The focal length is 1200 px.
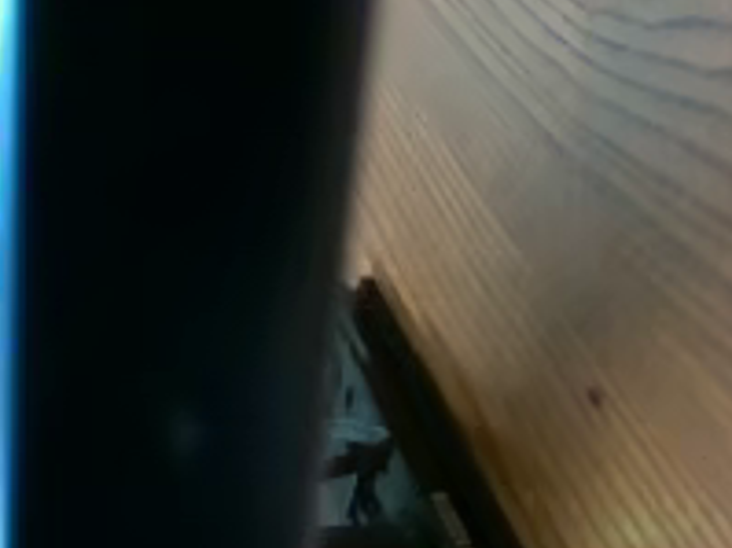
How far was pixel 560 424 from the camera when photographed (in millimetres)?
414

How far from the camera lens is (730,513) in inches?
13.47

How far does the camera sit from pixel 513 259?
1.438 ft

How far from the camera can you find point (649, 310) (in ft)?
1.216

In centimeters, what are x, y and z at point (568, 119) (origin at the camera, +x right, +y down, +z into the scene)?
(5.9, -4.8, 40.5)

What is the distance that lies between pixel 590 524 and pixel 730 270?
102 millimetres

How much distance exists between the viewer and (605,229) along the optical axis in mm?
388

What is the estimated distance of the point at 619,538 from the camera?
1.268ft

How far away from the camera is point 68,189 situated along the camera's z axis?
40 mm

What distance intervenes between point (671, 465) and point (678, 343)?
1.36 inches

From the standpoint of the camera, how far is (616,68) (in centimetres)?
38.2

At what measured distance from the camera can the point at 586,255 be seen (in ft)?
1.308

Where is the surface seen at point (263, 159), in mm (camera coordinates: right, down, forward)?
(-4, -4, 41)

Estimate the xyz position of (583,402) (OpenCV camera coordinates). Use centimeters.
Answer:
(6.4, 4.1, 40.3)

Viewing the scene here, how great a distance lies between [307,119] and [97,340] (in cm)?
1.1
